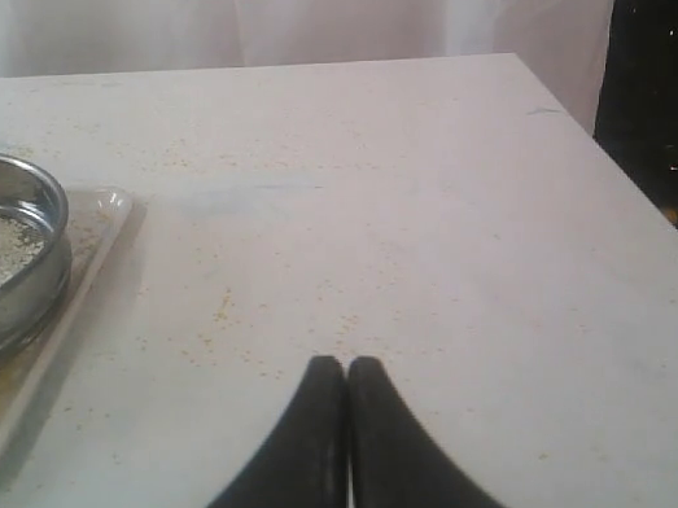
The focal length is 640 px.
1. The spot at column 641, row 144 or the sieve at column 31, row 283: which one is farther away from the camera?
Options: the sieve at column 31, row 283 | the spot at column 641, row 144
the spot at column 641, row 144
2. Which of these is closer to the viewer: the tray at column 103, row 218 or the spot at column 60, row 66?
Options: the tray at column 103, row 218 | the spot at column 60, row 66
the tray at column 103, row 218
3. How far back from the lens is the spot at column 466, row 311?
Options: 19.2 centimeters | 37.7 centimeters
37.7 centimeters
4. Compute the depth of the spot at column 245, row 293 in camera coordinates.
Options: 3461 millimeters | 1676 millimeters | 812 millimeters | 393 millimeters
393 millimeters
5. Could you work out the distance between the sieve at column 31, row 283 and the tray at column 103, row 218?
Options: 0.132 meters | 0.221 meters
0.132 meters
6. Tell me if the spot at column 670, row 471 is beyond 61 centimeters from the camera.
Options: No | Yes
No
